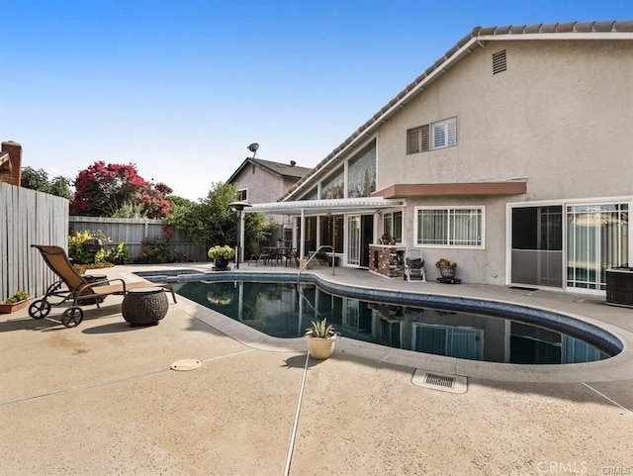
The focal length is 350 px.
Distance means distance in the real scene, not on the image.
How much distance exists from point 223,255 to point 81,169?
649 inches

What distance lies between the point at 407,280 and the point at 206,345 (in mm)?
9238

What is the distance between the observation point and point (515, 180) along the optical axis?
1187 cm

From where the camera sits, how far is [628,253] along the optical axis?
9.86 metres

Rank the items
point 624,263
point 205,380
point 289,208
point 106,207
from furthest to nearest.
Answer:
point 106,207, point 289,208, point 624,263, point 205,380

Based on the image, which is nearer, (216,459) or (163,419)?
(216,459)

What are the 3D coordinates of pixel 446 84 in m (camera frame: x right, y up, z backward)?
(5.04, 5.94, -13.68)

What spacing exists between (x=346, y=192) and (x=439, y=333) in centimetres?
1104

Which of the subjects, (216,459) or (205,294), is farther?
(205,294)

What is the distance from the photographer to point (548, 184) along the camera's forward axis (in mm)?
11242

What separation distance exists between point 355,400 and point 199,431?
1.59 meters

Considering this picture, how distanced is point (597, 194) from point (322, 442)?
37.1 ft

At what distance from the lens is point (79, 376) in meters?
4.32

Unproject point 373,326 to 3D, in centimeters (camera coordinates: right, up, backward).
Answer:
(135, -209, -837)

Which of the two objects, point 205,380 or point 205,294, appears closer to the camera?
point 205,380

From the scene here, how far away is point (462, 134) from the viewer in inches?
518

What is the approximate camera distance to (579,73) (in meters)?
10.7

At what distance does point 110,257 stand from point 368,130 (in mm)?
14183

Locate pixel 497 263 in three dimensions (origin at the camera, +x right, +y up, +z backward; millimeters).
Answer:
(6319, -900, -12359)

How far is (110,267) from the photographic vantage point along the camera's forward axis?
15820 millimetres

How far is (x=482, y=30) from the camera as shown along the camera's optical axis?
12250mm

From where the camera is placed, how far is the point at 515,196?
470 inches

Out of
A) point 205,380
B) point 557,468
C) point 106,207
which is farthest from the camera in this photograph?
point 106,207
